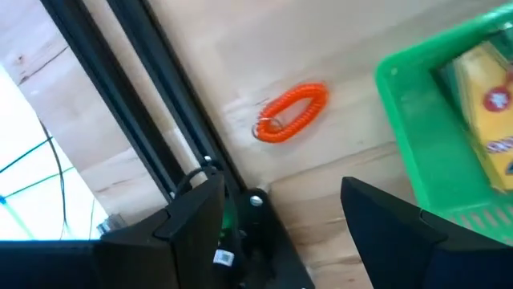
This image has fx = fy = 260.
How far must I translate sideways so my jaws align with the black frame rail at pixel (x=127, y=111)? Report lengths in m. 0.125 m to the left
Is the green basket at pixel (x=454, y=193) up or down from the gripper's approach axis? Down
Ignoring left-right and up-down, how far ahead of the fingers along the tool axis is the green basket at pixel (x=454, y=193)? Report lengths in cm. Around 7.6 cm
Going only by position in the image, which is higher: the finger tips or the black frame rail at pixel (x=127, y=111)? The black frame rail at pixel (x=127, y=111)
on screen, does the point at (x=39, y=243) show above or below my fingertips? Below
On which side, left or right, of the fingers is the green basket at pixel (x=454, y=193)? Right
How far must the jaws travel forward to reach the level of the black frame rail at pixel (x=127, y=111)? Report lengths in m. Around 0.126 m
